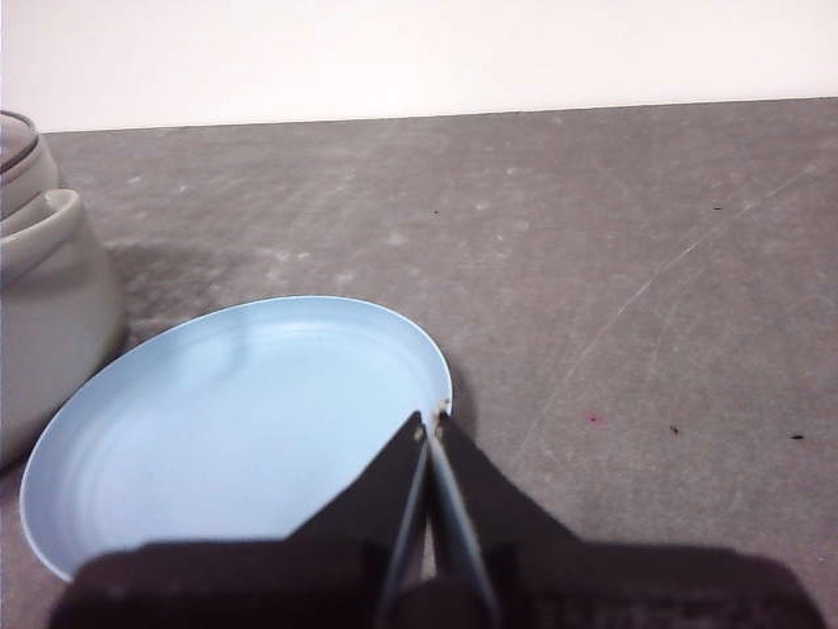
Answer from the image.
- Lateral shift needed to align the end effector with the blue plate at x=236, y=419?
- Left by 4.0 inches
- depth of the blue plate at x=236, y=419
- 12.4 inches
